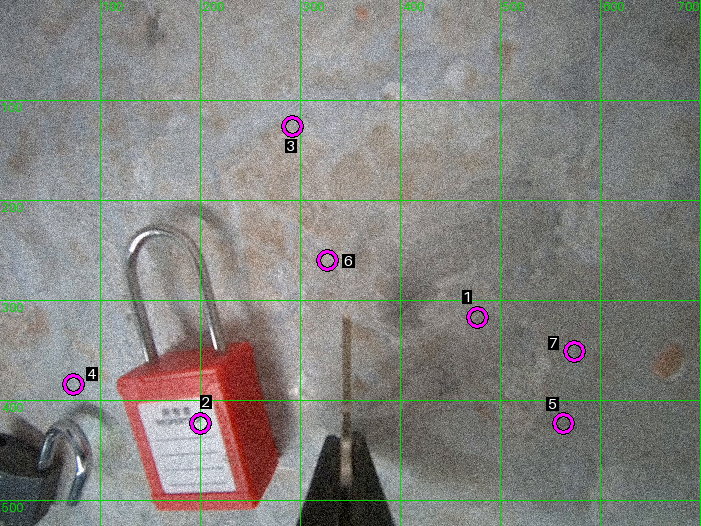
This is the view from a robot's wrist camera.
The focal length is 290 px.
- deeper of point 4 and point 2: point 4
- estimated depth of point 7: 87 millimeters
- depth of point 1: 90 millimeters
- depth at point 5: 90 millimeters
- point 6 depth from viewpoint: 95 millimeters
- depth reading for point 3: 91 millimeters
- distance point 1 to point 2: 89 millimeters
